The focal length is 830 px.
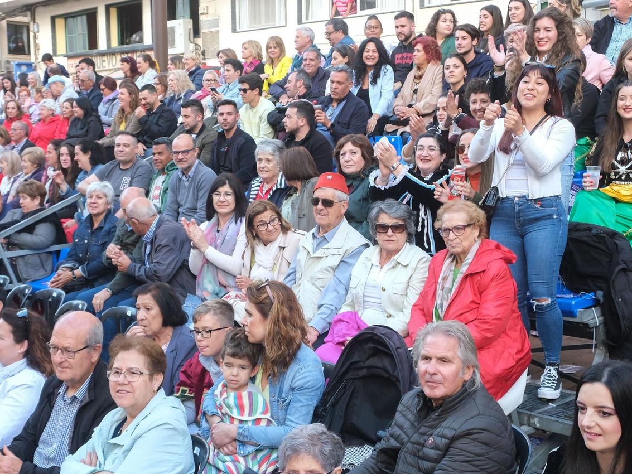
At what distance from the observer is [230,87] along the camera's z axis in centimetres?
1072

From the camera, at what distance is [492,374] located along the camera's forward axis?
167 inches

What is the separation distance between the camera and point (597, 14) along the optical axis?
40.0 ft

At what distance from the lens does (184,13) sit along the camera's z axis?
21.6 meters

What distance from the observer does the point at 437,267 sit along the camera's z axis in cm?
473

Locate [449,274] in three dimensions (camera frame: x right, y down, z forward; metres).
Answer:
(0.74, 0.21, 4.63)

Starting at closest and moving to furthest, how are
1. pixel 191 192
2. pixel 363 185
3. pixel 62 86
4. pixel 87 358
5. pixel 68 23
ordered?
pixel 87 358
pixel 363 185
pixel 191 192
pixel 62 86
pixel 68 23

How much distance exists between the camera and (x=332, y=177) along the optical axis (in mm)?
5697

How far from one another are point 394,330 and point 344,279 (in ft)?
3.59

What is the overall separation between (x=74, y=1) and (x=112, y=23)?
2.10m

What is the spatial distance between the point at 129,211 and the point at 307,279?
1.96 metres

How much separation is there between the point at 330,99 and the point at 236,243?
2787mm

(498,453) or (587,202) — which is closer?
(498,453)

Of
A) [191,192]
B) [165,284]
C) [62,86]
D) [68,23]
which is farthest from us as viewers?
[68,23]

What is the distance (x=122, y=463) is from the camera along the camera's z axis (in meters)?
3.50

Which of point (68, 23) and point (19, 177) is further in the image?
point (68, 23)

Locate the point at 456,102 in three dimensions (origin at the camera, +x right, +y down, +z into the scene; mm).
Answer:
(1152, -1100, 6913)

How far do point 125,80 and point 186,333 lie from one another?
6725 millimetres

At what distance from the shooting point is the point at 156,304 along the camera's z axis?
16.5 ft

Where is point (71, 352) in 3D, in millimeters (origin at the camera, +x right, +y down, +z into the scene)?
(-1235, 582, 4143)

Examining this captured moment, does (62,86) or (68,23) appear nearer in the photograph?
(62,86)

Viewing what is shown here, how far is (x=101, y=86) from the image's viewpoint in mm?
12275

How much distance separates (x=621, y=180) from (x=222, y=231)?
294 centimetres
